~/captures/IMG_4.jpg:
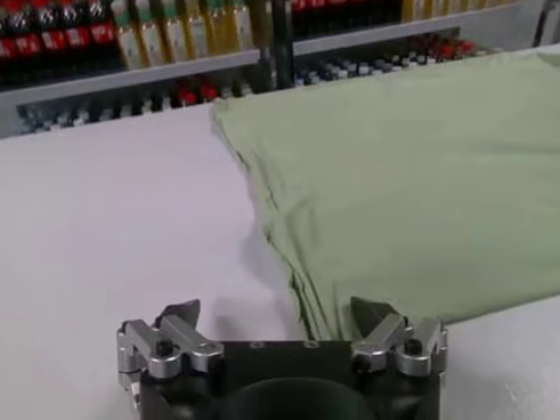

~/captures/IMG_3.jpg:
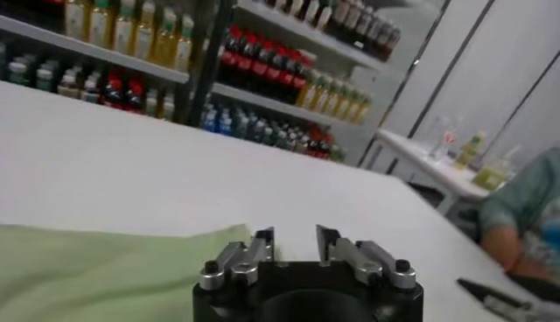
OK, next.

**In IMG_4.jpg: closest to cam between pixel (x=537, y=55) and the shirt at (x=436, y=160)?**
shirt at (x=436, y=160)

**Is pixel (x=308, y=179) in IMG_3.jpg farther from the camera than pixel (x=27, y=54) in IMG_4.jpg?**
no

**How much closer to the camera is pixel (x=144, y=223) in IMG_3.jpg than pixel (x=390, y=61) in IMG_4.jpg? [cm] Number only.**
120.7

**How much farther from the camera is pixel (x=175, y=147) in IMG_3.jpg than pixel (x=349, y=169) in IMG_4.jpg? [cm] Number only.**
9.8

